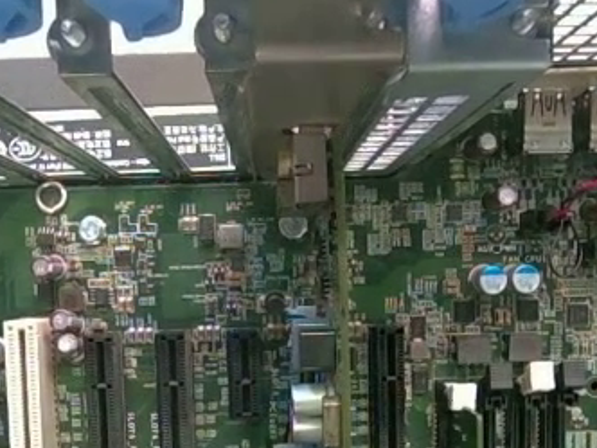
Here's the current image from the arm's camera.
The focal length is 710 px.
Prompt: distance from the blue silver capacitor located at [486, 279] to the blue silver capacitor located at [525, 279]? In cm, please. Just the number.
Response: 1.1

